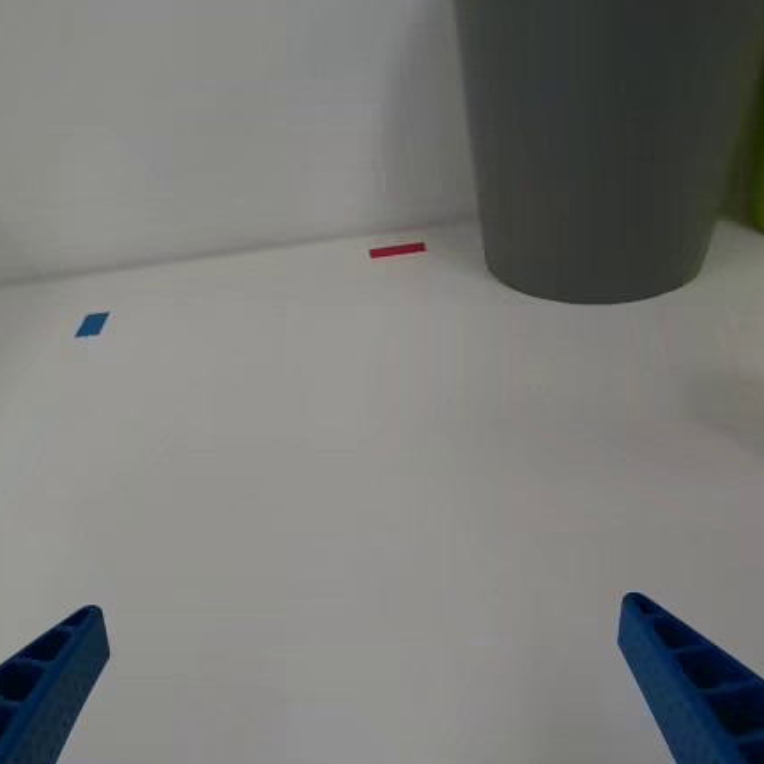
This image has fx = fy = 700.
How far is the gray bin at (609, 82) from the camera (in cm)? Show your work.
Actual size ≈ 17.0 cm
Edges: (466, 107), (761, 71)
Size in pixels = √((761 - 466)² + (107 - 71)²) = 297 px
Depth = focal length · actual size / size in pixels = 700 · 17.0 / 297 = 40.1 cm
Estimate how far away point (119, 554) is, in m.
0.320
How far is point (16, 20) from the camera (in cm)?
49.0
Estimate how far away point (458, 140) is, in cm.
56.3
